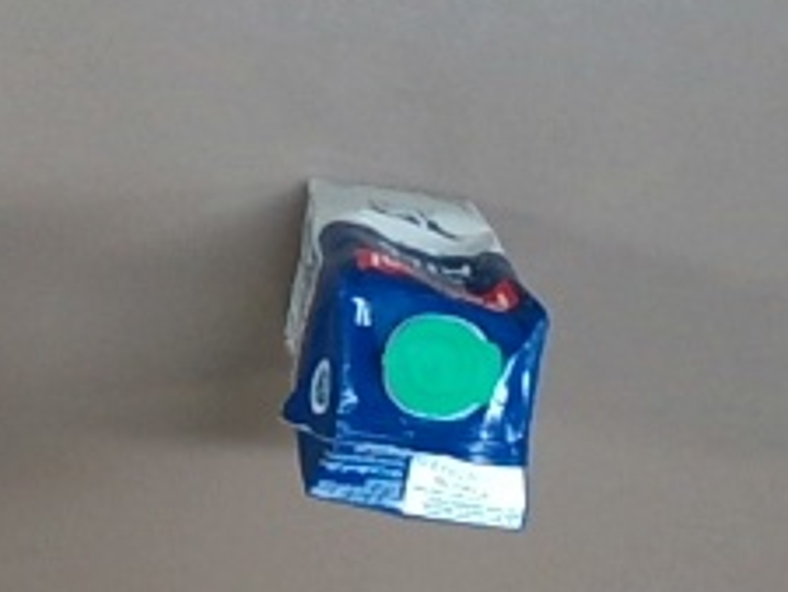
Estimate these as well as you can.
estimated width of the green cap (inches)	1.5
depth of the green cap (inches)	16.8
